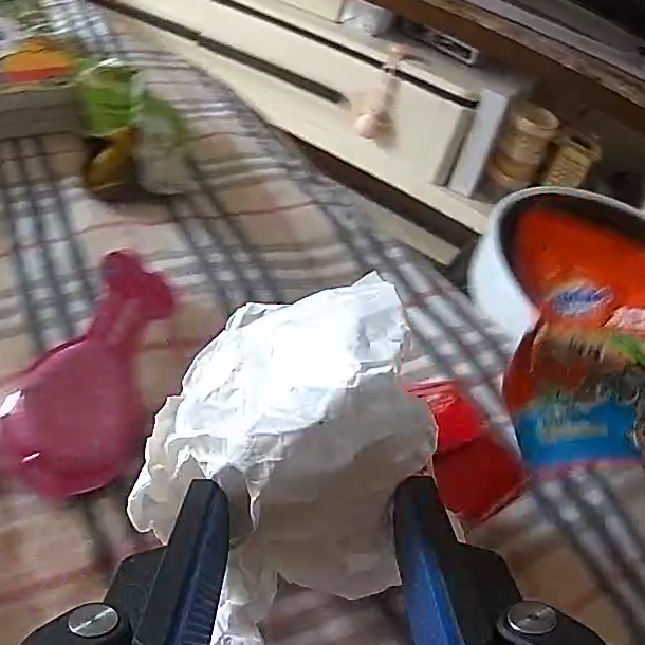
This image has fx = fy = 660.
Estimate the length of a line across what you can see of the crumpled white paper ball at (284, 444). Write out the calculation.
Physical size ≈ 6.3 cm
Opposite edges: (220, 333), (372, 595)
Size in pixels = sqrt((372 - 220)^2 + (595 - 333)^2) = 303 px
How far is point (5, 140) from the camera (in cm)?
31.5
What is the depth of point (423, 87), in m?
1.094
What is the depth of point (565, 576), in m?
0.215
